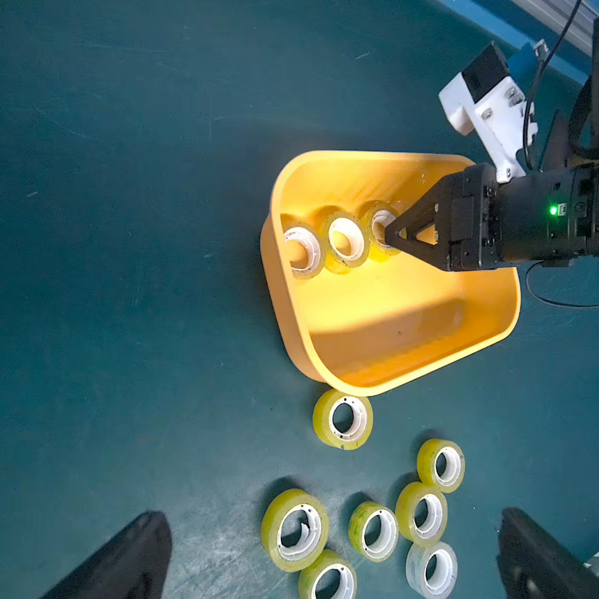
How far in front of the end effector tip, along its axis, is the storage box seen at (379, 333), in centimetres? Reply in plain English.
The along-axis distance from the fingertips to the storage box seen at (379, 333) works out to 21.1 cm.
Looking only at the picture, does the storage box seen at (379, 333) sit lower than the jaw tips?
No.
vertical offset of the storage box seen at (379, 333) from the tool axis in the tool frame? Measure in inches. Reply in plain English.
For the arm to point straight at the storage box seen at (379, 333), its up/down shift in the tool frame is 2.6 in down.
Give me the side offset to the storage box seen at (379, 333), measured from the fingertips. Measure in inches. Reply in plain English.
Compared with the fingertips, the storage box seen at (379, 333) sits off to the side by 1.6 in right.
